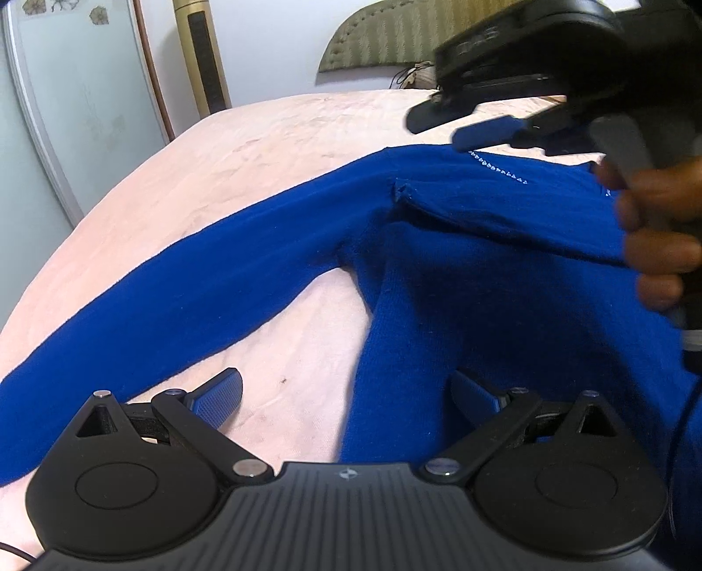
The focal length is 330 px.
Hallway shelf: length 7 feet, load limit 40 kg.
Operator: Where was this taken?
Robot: In a bedroom
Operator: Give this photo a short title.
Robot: Gripper Over Laid-Out Clothing
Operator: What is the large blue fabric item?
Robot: It is a long-sleeved garment.
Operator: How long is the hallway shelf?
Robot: The hallway shelf is 7 feet long.
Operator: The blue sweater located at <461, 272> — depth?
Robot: about 18.1 cm
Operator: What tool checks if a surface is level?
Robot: A spirit level
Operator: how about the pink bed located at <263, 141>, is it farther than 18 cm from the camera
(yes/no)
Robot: yes
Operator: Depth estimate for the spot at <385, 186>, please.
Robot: about 26.2 cm
